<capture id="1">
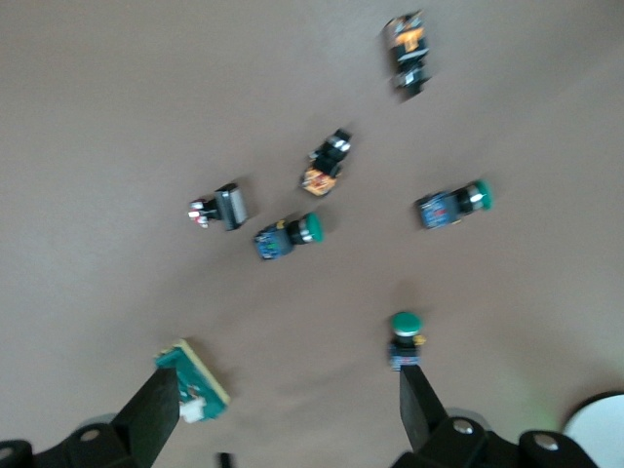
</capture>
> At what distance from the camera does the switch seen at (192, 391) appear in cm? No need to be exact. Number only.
51
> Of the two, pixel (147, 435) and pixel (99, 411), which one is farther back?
pixel (99, 411)
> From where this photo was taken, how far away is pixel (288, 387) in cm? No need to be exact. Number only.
56
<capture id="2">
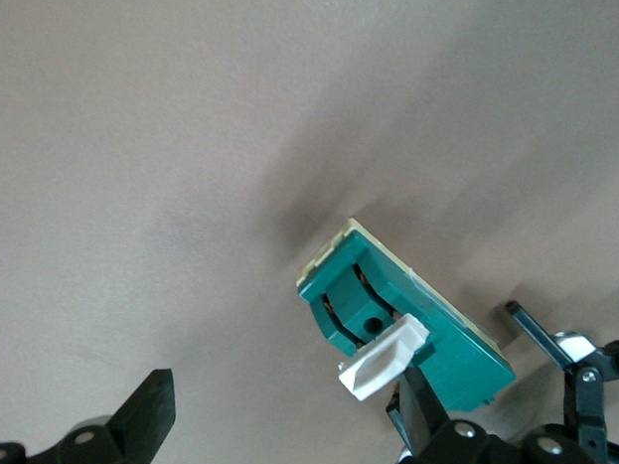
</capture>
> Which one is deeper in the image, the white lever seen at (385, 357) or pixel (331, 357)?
pixel (331, 357)
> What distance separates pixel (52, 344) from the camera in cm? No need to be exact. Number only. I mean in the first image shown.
54
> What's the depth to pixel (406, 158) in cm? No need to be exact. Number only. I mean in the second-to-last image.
44
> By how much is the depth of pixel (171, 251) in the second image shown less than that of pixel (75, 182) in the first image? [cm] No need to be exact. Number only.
25
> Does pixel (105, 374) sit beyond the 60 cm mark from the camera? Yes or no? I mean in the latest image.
No.
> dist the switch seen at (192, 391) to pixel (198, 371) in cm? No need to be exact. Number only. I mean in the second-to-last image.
3
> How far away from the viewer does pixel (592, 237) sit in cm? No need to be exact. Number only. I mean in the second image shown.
20
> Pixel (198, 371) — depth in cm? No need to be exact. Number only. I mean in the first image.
53
